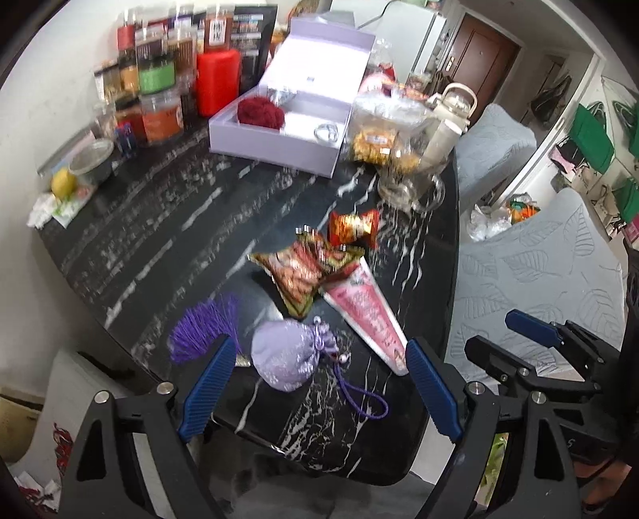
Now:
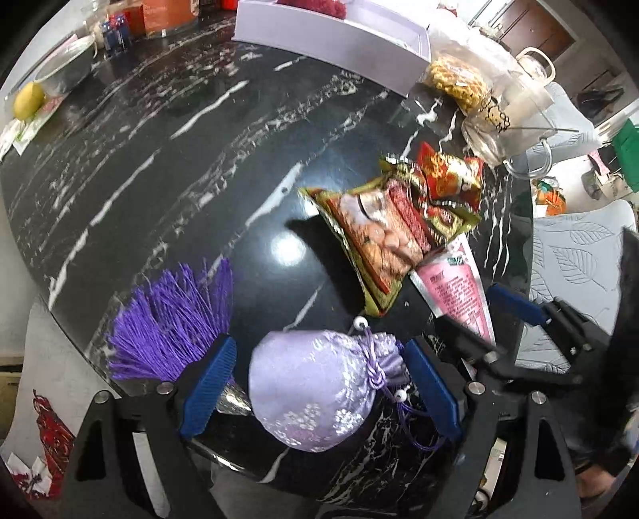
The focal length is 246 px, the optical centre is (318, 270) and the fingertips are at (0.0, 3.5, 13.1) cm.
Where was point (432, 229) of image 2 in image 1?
[325, 265]
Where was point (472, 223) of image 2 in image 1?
[361, 256]
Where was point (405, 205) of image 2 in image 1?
[303, 255]
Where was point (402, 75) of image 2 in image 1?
[324, 163]
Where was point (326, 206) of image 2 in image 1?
[263, 262]
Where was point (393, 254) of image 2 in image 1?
[299, 281]
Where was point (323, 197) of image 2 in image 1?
[261, 257]
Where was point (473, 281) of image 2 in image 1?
[374, 293]
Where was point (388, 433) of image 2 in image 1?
[320, 396]
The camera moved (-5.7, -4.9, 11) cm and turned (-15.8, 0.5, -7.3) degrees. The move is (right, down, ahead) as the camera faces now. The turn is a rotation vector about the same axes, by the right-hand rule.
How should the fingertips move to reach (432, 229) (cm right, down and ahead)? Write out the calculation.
Match in image 1: (325, 265)
Lens distortion: too large to triangulate
Estimated depth ~ 13.3 cm
Right of the camera ~ 6.8 cm
Down from the camera ~ -2.4 cm
Offset = (right, down, depth) - fingertips = (6.8, -2.4, 13.3) - (0.0, 3.5, 13.1) = (6.8, -5.9, 0.2) cm
Between the fingers? no
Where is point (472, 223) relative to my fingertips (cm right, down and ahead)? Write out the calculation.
Match in image 1: (361, 256)
Lens distortion: too large to triangulate
Estimated depth ~ 14.3 cm
Right of the camera ~ 10.7 cm
Down from the camera ~ -3.2 cm
Offset = (right, down, depth) - fingertips = (10.7, -3.2, 14.3) - (0.0, 3.5, 13.1) = (10.7, -6.7, 1.2) cm
Between the fingers? no
